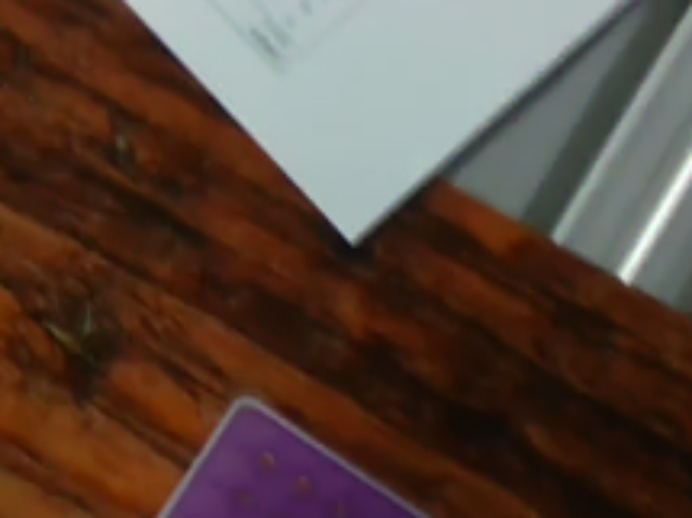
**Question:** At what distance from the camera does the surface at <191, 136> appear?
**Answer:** 346 millimetres

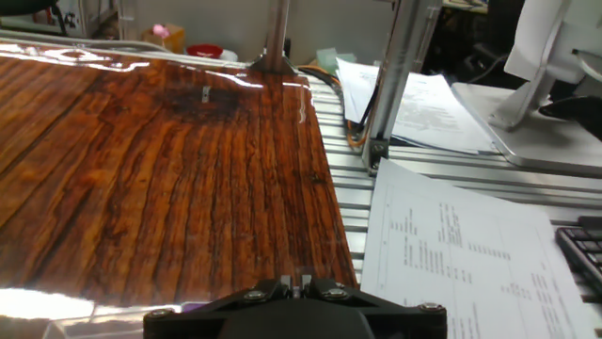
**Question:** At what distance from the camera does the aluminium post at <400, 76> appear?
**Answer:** 513 millimetres

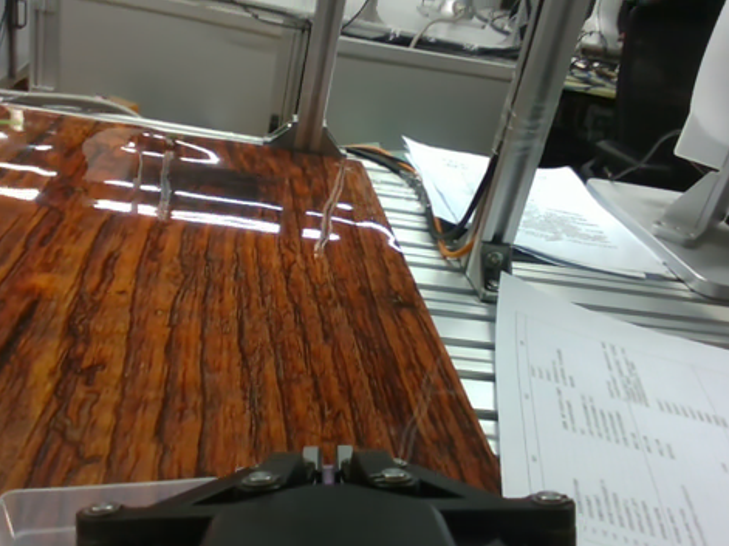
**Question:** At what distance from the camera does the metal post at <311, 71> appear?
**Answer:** 773 millimetres

